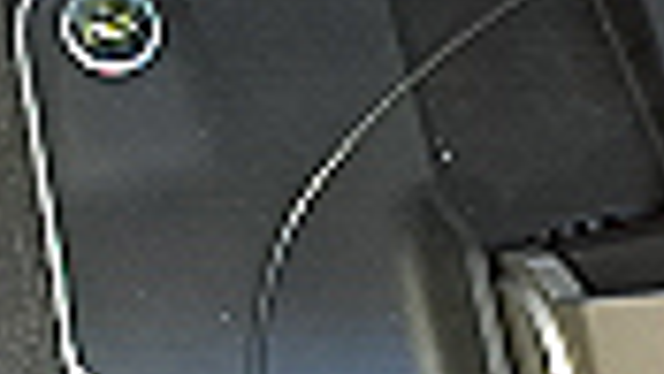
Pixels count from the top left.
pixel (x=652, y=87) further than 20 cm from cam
Yes
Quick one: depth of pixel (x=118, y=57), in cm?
Looks like 41.9 cm.
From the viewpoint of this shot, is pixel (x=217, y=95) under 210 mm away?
No
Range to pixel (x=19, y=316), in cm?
Close to 65.8 cm.
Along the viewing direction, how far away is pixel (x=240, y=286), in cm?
That's 39.8 cm.
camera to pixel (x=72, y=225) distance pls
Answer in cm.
Its depth is about 39.7 cm.
